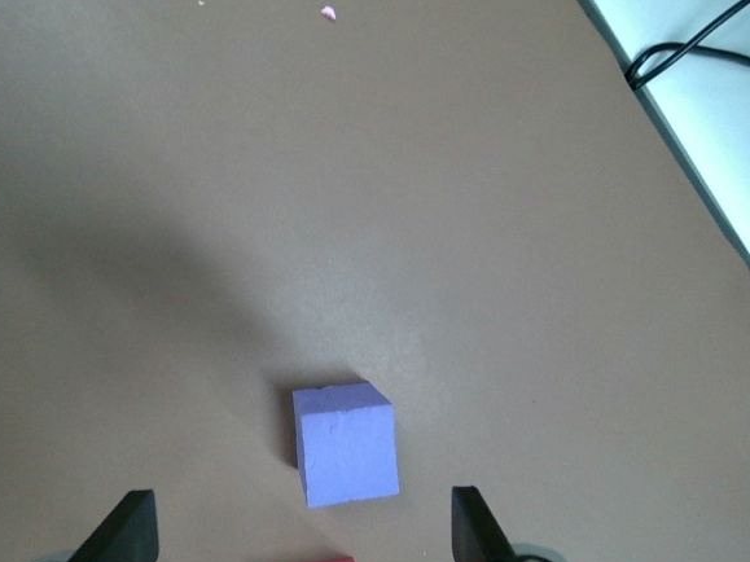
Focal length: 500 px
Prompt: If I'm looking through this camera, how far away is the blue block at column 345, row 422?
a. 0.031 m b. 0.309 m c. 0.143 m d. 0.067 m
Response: b. 0.309 m

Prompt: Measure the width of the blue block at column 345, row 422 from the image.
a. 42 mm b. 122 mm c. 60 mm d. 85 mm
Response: c. 60 mm

